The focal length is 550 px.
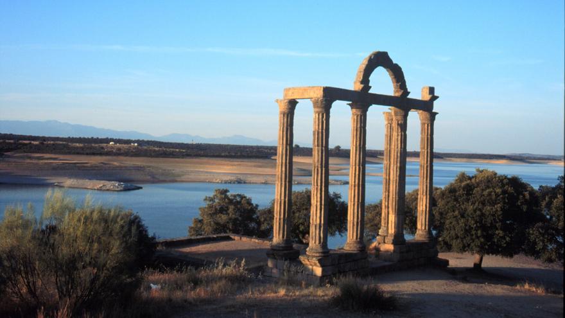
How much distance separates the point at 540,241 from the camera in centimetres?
2042

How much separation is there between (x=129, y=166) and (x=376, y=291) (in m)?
65.8

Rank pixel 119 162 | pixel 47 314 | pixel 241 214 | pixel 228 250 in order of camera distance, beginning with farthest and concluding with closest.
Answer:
pixel 119 162
pixel 241 214
pixel 228 250
pixel 47 314

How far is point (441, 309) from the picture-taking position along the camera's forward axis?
11.2m

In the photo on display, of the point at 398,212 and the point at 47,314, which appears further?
the point at 398,212

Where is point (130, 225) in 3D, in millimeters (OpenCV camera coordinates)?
(-4517, 1959, 16234)

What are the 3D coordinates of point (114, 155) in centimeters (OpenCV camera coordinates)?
(-2414, -46, 7881)

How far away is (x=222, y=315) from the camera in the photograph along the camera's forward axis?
9805 mm

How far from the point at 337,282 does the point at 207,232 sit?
1528cm

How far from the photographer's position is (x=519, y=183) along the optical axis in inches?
876

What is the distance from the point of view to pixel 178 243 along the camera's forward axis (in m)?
20.8

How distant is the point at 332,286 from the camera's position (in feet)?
41.6

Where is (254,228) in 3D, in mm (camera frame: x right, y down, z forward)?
(-1464, 3635, 28734)

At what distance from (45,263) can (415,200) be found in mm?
20512

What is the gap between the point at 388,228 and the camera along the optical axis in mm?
16562

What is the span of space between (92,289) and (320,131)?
6.76m

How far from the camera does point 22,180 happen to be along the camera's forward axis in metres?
48.3

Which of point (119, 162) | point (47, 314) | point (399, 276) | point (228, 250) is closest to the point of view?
point (47, 314)

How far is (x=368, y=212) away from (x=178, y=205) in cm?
2141

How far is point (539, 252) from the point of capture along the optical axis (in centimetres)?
2131

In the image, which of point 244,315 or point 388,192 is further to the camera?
point 388,192

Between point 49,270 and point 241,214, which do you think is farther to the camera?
point 241,214

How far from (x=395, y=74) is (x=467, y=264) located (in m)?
12.2
